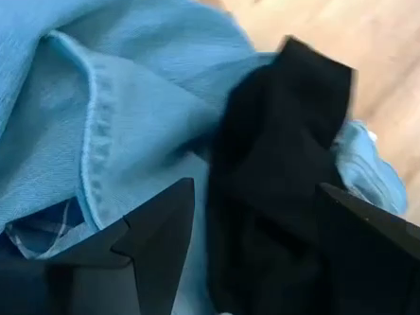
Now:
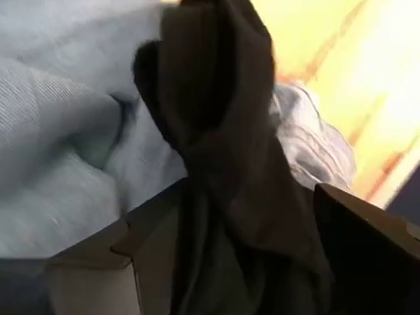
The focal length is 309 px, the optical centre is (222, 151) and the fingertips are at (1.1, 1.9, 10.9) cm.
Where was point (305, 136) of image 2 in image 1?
[362, 164]
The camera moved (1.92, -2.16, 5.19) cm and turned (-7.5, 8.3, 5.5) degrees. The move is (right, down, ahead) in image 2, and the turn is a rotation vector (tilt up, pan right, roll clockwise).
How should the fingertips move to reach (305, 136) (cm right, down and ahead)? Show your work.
Same point in image 1: (362, 164)
Lens distortion: small
With the camera's turn undone = (362, 164) rotated by (7.5, -8.3, -5.5) degrees = (310, 113)
Disparity in y = 113 - 136 = -23 px
Pixels from centre = 113 - 151 = -38 px
Depth = (focal length × move down - pixels from centre × move ahead) / disparity = (309 × (-2.16) - (-38) × 5.19) / (-23) = (-667.44 - (-197.22)) / (-23) = -470.22 / (-23) = 20.4 cm
Right of the camera = (x - centre x) × depth / focal length = (305 - 222) × 20.4 / 309 = 5.5 cm
Down from the camera = (y - centre y) × depth / focal length = (136 - 151) × 20.4 / 309 = -1.0 cm
Offset = (right, down, depth) - fingertips = (5.5, -1.0, 20.4) - (1.1, 1.9, 10.9) = (4.4, -2.9, 9.5) cm
Between the fingers? no
